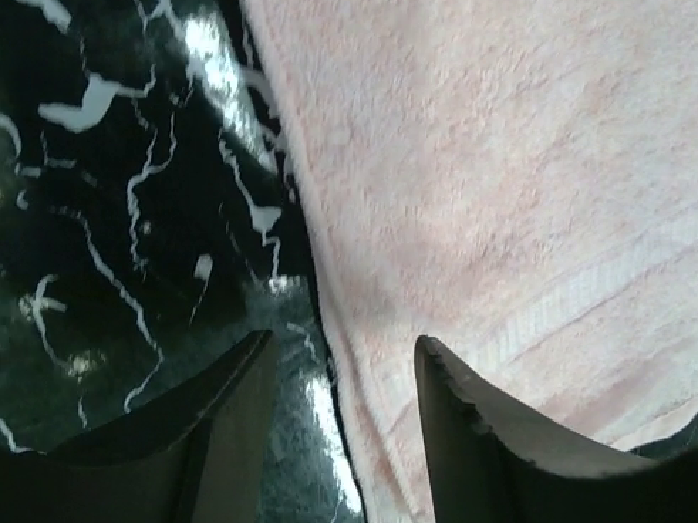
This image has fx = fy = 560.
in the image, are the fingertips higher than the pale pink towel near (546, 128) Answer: No.
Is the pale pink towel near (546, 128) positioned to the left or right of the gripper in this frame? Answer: right
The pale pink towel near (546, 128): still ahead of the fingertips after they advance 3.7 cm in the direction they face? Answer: Yes.
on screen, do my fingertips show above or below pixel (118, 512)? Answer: Above.
